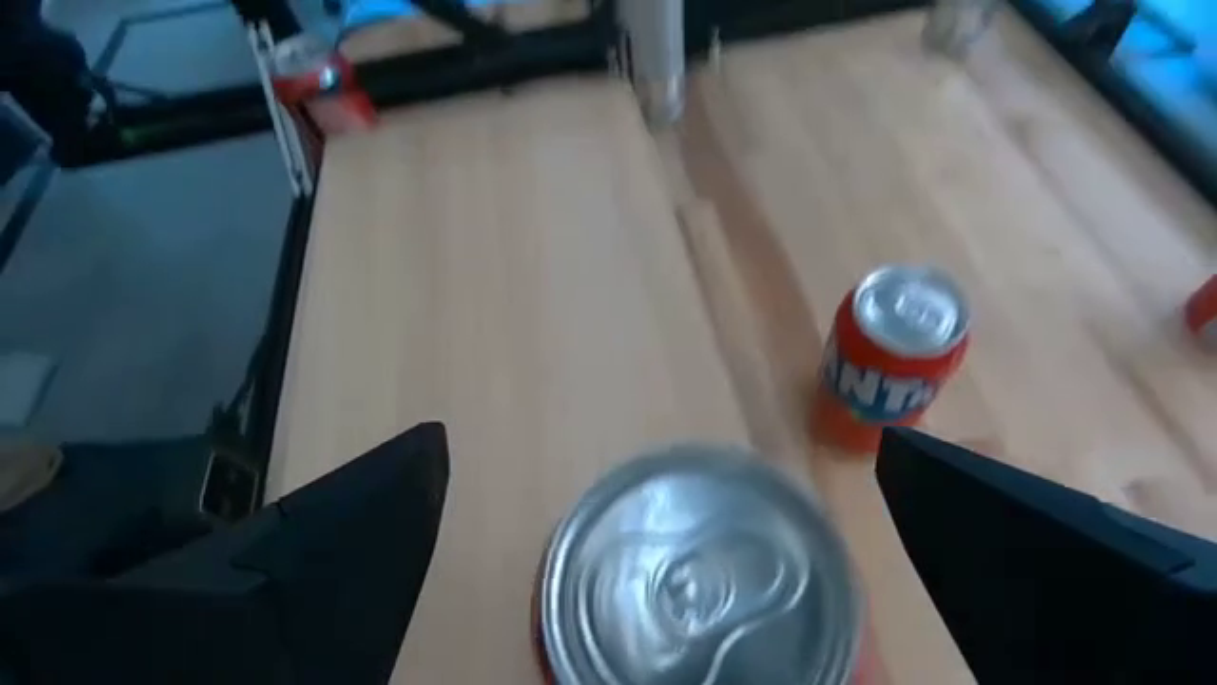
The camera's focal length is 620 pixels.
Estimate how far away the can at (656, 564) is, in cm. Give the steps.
Actual size ≈ 5.5 cm
Opposite edges: (540, 564), (850, 564)
Size in the image = 850 − 540 = 310 px
Depth = focal length × actual size / size in the image = 620 × 5.5 / 310 = 11.0 cm
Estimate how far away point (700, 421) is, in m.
0.26
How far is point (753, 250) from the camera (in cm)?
49.7
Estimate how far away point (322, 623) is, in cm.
6.8
